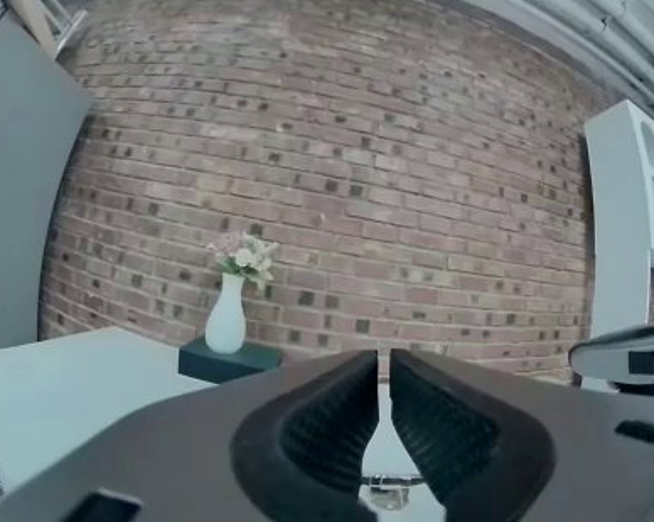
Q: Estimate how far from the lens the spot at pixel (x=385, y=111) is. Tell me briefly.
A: Looking through the camera, the spot at pixel (x=385, y=111) is about 82.3 cm away.
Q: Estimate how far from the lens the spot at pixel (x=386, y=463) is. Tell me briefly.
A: Looking through the camera, the spot at pixel (x=386, y=463) is about 45.7 cm away.
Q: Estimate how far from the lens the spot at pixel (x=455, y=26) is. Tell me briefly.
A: Looking through the camera, the spot at pixel (x=455, y=26) is about 84.6 cm away.
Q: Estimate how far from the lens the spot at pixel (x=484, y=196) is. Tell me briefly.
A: Looking through the camera, the spot at pixel (x=484, y=196) is about 80.7 cm away.
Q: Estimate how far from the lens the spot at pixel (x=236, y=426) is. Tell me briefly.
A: Looking through the camera, the spot at pixel (x=236, y=426) is about 5.8 cm away.
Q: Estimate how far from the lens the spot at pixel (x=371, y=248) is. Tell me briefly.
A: Looking through the camera, the spot at pixel (x=371, y=248) is about 80.4 cm away.
